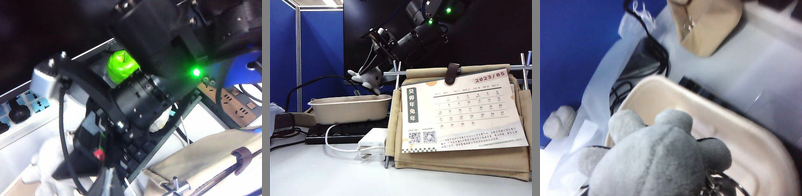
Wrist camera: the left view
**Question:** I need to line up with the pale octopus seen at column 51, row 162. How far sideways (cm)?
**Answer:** Left: 7.8 centimetres.

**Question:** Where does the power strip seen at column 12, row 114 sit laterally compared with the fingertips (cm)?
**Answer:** Left: 22.3 centimetres.

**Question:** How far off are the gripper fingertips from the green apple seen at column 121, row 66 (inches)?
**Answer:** About 13.9 inches.

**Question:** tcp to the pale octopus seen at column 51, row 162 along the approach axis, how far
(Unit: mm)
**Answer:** About 91 millimetres.

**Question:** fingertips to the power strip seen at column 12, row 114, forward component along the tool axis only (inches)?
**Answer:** About 10.0 inches.

